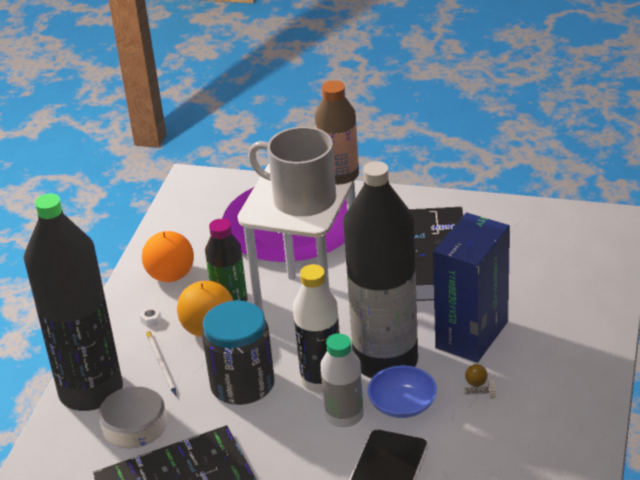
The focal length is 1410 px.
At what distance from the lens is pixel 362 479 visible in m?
1.718

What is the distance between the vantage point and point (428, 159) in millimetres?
3455

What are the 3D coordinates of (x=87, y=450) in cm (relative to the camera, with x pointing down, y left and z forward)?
(26.8, 29.6, 179.9)

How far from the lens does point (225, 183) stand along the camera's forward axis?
224.6 centimetres

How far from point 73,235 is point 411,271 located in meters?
0.422

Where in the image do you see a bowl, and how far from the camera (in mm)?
(402,391), 1840 mm

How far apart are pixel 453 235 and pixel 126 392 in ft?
1.541

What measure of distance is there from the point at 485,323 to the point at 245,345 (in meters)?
0.322

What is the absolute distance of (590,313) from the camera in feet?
6.371

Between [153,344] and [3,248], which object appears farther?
[3,248]

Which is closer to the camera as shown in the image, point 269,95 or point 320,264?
point 320,264

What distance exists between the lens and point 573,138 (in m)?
3.484

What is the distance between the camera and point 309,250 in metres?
2.077

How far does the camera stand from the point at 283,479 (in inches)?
68.40

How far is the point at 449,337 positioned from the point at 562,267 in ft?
0.804

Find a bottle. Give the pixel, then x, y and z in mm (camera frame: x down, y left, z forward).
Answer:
(342, 383), at (178, -28, 1754)

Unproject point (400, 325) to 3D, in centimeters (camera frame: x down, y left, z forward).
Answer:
(11.0, -10.3, 181.2)

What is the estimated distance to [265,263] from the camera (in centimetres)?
207.7

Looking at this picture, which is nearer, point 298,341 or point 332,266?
point 298,341
